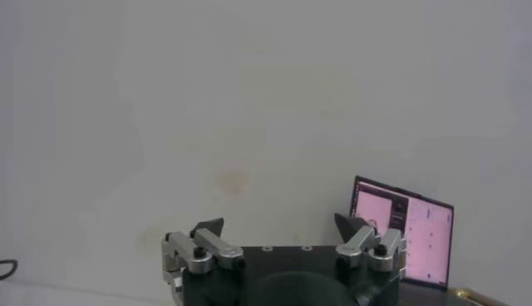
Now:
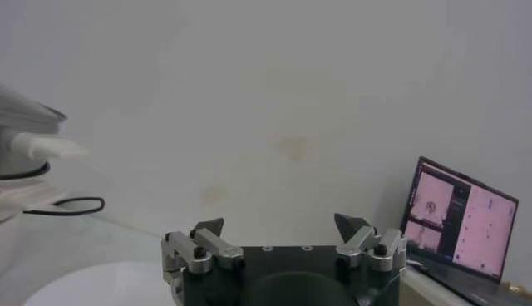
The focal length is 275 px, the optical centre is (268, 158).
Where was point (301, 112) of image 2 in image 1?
[235, 143]
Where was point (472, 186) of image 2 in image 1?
[409, 198]
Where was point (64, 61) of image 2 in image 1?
out of view
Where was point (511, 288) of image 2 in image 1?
[458, 293]
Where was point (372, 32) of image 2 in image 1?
[299, 60]
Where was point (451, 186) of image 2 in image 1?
[389, 201]
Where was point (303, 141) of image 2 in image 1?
[241, 172]
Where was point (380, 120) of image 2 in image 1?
[316, 143]
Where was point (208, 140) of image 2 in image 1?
[138, 182]
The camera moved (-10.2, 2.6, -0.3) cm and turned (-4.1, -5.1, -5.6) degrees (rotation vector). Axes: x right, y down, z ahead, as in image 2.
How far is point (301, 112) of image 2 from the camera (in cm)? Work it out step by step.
Match in image 1: (235, 143)
Lens distortion: small
Corrected for the turn = (235, 143) rotated by (4.1, 5.1, 5.6) degrees = (262, 121)
Shift in x = 262 - 301 = -39 px
Pixels from centre = 262 - 268 = -6 px
Depth = (focal length * move right - pixels from centre * move ahead) / shift = (275 * (-10.2) - (-6) * (-0.3)) / (-39) = (-2805 - 1.8) / (-39) = -2806.8 / (-39) = 72.0 cm
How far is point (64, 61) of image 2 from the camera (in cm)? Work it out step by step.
Match in image 1: out of view, so can't triangulate
Depth by eye ≈ 61.4 cm
